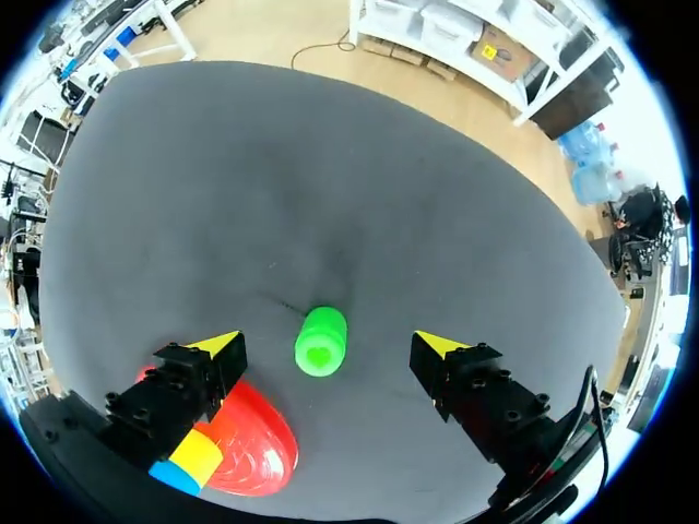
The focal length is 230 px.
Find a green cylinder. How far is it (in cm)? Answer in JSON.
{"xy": [320, 341], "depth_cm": 10.0}
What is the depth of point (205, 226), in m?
0.15
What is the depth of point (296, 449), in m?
0.14
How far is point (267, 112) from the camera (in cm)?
15.8
